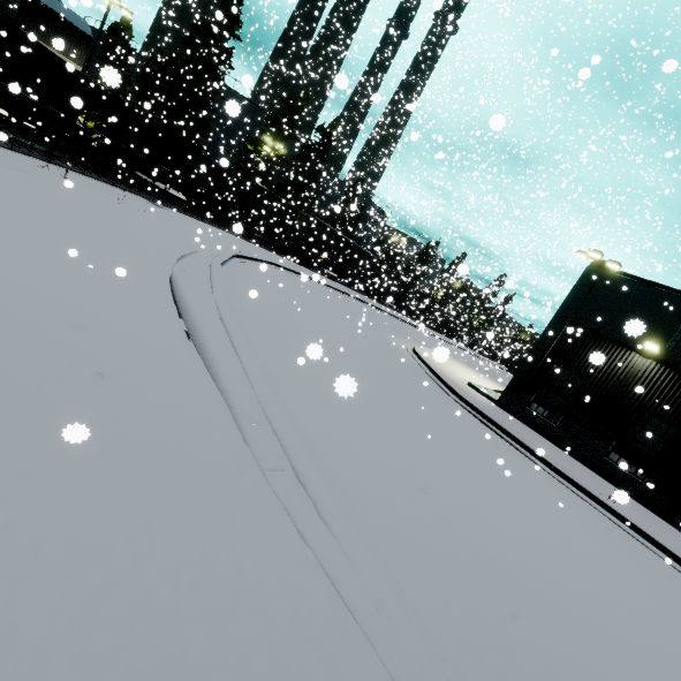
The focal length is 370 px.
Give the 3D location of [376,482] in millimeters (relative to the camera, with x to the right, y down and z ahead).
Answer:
(549, 2144, 5577)

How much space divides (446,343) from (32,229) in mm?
46134

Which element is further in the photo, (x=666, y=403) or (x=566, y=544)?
(x=666, y=403)

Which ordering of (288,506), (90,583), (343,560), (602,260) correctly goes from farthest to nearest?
(602,260)
(288,506)
(343,560)
(90,583)

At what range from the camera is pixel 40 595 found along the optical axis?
6.69ft

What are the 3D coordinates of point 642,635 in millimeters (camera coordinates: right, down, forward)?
(4558, 4444, 5443)

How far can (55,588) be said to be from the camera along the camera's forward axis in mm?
2109

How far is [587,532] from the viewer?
842cm

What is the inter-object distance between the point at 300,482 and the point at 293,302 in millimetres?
12972

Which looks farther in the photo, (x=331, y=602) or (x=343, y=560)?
(x=343, y=560)

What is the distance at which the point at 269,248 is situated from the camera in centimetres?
3477

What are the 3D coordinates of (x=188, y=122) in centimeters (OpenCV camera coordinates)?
(-1578, -2271, 3881)

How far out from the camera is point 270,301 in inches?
555

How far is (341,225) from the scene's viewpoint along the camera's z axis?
57133 mm

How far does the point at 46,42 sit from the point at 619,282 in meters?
39.7

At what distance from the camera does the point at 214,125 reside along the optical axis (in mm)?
43497

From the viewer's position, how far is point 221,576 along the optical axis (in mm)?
2653

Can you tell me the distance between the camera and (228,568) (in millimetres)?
2735

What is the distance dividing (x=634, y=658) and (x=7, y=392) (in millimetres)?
7880

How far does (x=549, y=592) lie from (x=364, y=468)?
10.2ft

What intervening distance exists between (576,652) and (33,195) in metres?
13.8

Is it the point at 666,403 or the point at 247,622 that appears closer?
the point at 247,622

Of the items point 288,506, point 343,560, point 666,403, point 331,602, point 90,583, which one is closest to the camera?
point 90,583
